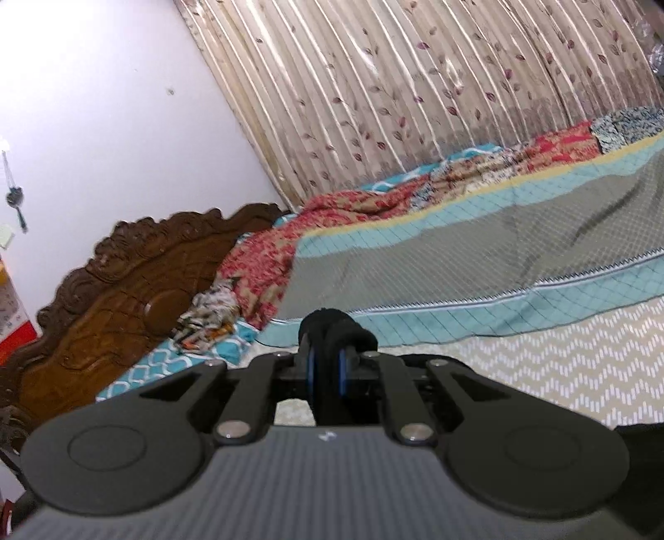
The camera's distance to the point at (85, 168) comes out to 35.8 in.
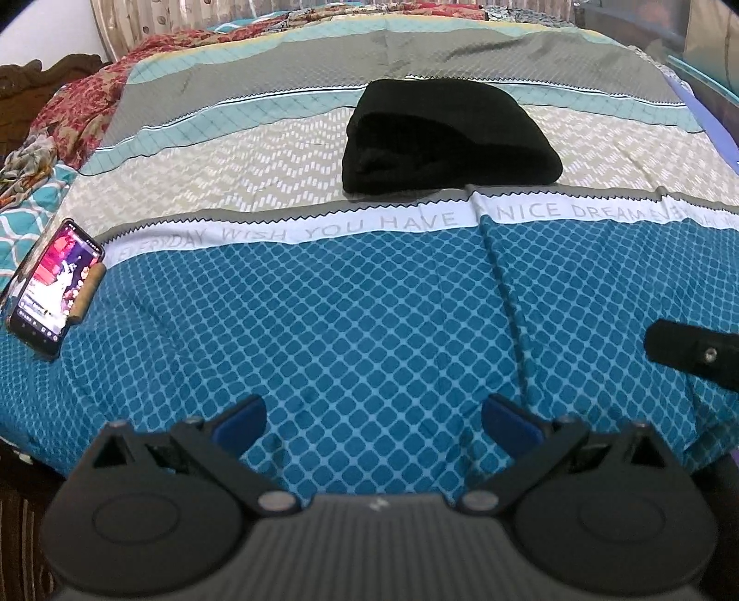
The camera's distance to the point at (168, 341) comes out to 9.1 in.
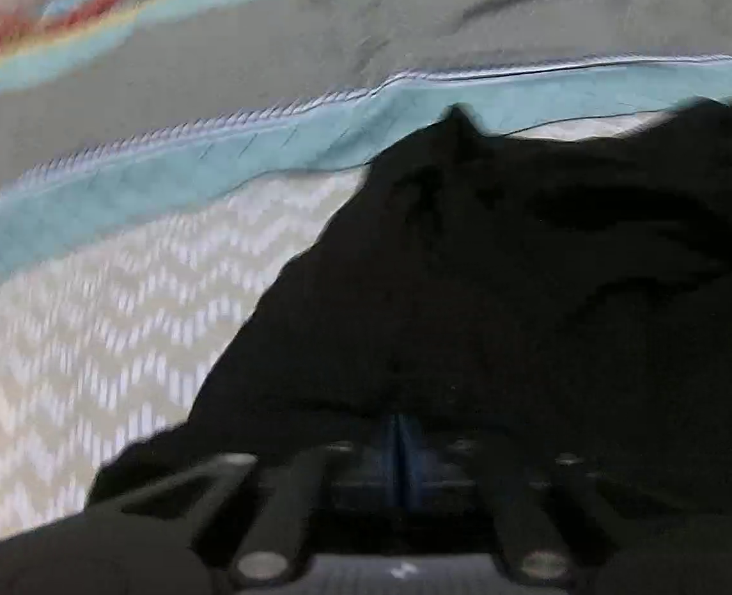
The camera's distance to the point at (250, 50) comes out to 16.3 in.
